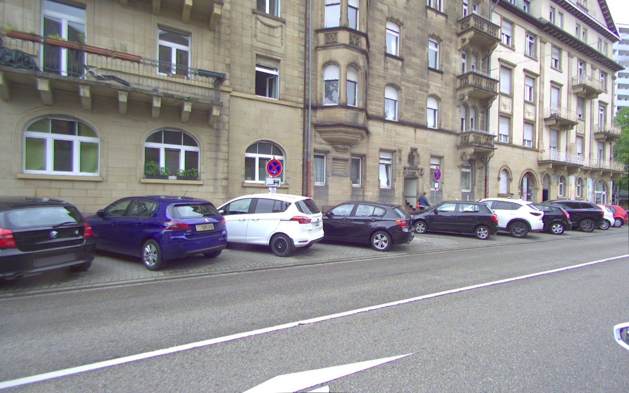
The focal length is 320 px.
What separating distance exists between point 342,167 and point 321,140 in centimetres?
184

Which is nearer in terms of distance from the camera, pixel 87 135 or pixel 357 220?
pixel 357 220

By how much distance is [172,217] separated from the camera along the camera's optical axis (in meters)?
6.60

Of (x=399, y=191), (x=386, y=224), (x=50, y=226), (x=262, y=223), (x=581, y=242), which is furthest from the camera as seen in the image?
(x=399, y=191)

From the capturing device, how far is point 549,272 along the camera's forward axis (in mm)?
6994

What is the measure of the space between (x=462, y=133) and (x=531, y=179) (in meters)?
10.7

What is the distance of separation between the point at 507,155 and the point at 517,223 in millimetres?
12567

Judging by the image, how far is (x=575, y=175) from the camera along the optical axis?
31518mm

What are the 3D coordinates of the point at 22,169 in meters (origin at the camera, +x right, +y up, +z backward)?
(-9.27, 0.89, -10.15)

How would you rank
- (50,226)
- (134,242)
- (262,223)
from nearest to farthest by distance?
1. (50,226)
2. (134,242)
3. (262,223)

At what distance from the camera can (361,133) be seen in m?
16.7

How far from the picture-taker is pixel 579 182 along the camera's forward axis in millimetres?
31578

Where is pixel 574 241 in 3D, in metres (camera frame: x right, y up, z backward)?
(10.16, -1.62, -12.72)

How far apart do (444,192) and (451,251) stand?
12049 millimetres

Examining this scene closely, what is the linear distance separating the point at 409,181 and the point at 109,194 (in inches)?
633

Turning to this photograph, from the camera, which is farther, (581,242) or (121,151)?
(581,242)

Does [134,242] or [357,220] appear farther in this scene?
[357,220]

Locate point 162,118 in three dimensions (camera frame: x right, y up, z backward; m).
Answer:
(-5.73, 2.85, -11.95)

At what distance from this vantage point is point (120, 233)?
718 centimetres

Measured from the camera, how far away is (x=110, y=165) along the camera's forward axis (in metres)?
11.1

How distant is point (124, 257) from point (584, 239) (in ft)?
55.3

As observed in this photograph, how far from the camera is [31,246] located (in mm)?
5316

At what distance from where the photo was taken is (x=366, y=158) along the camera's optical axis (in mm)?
17612
